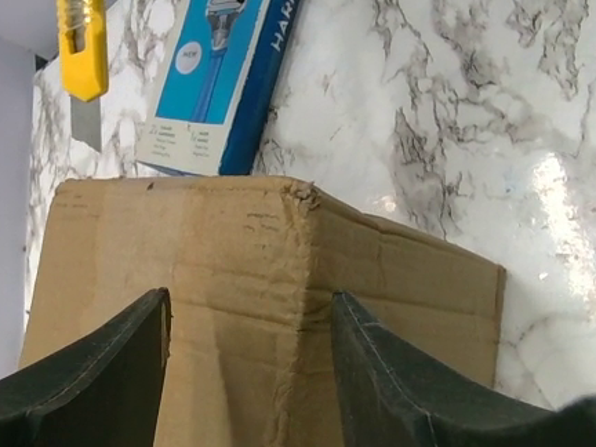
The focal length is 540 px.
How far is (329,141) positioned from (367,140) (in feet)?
0.105

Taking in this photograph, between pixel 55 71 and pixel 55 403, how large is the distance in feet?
2.306

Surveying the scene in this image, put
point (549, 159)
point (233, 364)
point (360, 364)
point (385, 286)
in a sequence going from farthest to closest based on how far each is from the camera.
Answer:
1. point (549, 159)
2. point (385, 286)
3. point (233, 364)
4. point (360, 364)

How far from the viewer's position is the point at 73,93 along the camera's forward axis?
20.5 centimetres

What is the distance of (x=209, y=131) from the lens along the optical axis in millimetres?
417

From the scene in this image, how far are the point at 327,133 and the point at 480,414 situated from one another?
32.5 cm

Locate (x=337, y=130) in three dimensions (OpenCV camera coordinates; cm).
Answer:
(2.7, -6.4, 37.6)

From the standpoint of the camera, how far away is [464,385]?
0.084m

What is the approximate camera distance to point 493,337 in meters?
0.274

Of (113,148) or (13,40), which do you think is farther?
(13,40)

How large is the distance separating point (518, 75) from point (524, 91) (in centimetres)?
1.1

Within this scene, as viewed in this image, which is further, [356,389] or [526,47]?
[526,47]

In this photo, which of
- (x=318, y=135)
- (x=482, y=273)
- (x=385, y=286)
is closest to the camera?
(x=385, y=286)

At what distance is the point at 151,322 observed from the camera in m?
0.123

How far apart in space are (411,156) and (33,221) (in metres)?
0.496

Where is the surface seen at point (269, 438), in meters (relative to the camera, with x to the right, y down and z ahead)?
(-0.007, 0.055, 0.137)

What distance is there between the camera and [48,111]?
672 mm

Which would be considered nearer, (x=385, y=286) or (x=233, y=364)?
(x=233, y=364)

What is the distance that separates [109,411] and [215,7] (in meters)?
0.414

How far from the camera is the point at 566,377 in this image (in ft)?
0.856

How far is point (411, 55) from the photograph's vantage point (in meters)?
0.352

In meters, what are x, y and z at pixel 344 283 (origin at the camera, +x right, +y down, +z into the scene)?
(0.013, 0.017, 0.155)

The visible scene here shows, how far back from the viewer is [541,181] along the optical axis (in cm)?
28.6
